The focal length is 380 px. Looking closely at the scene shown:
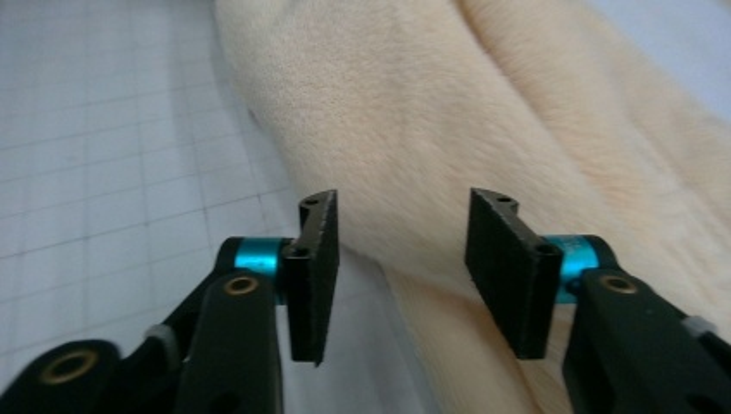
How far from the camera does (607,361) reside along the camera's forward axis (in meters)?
0.056

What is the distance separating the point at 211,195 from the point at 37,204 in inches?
2.78

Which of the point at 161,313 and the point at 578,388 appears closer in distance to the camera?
the point at 578,388

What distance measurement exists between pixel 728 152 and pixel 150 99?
0.311 m

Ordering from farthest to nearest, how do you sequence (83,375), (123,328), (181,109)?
(181,109) > (123,328) > (83,375)

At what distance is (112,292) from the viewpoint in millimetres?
141

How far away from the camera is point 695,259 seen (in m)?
0.169

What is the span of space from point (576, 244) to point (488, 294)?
0.022 m

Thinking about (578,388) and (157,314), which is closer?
(578,388)

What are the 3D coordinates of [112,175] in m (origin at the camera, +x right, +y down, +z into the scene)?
(-0.113, -0.014, 0.167)

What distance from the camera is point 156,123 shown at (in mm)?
184

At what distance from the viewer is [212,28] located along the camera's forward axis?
0.224 metres

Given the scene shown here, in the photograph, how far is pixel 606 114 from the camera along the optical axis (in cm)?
20.3

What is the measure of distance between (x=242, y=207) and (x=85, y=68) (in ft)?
0.416

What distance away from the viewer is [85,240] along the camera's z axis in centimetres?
15.0

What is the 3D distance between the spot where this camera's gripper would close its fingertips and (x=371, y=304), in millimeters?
47

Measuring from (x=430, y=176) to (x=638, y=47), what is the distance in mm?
209

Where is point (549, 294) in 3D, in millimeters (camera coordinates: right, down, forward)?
(35, 17, 71)

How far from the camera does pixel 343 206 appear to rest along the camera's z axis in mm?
151

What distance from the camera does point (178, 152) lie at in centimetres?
17.6

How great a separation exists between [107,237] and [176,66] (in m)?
0.104

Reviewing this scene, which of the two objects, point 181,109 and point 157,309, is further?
point 181,109

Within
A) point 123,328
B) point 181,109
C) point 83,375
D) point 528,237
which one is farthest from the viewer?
point 181,109

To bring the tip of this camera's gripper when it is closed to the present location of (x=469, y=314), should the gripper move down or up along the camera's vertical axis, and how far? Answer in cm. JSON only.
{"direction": "down", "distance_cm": 3.2}

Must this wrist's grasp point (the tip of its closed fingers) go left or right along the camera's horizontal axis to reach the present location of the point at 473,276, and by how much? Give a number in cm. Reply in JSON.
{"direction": "right", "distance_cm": 2.0}

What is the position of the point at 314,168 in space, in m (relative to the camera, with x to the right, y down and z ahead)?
(-0.021, -0.016, 0.154)

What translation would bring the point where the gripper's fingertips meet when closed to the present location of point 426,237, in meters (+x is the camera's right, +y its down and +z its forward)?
(0.015, 0.005, 0.031)
